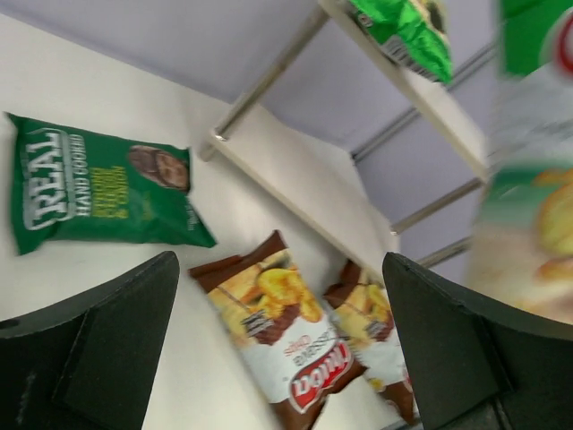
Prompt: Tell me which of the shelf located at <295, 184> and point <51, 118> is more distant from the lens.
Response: the shelf located at <295, 184>

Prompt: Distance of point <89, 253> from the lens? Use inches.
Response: 17in

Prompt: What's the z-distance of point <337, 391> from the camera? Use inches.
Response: 21in

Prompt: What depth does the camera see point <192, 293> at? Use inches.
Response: 20in

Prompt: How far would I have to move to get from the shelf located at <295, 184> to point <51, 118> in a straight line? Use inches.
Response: 16in

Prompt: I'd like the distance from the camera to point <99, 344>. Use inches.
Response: 3in

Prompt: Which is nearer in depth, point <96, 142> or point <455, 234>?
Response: point <96, 142>

